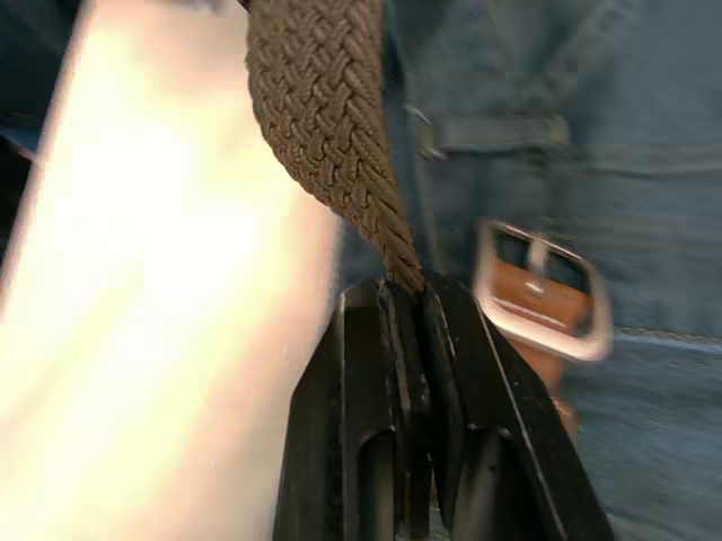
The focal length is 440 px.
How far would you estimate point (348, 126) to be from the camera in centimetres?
7.6

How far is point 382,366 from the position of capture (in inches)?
2.43

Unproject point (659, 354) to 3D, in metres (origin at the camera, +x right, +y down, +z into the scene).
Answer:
(0.090, 0.027, 0.134)

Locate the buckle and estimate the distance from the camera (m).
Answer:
[542, 298], 0.125 m

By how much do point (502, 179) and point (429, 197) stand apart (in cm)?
2.7

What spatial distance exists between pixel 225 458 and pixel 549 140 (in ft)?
0.530

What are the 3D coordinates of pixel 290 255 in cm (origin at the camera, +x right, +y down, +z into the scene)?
(-2.8, -0.4, 17.7)

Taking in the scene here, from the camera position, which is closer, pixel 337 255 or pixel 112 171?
pixel 337 255

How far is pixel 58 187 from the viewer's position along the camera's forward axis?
0.687ft

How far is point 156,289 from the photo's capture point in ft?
0.591

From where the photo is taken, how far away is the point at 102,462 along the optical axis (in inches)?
6.18

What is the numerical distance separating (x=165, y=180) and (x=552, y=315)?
0.170m

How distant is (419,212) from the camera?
0.532 feet

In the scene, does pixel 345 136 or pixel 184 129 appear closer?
pixel 345 136

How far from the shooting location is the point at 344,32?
77mm

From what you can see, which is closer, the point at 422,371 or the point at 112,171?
the point at 422,371

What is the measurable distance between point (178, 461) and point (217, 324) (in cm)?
5.0

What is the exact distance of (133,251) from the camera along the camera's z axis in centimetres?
18.9
